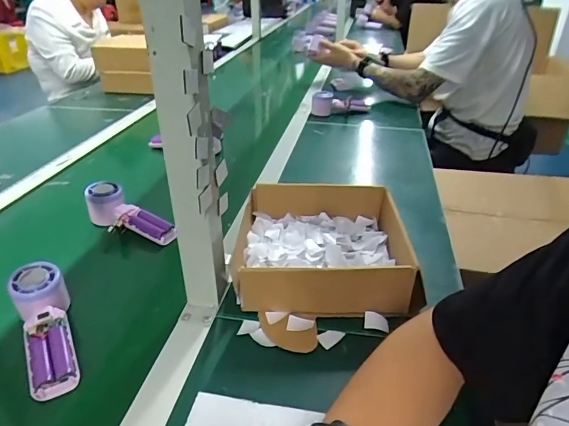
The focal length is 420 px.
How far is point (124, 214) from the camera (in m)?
0.642
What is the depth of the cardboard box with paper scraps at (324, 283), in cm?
57.6
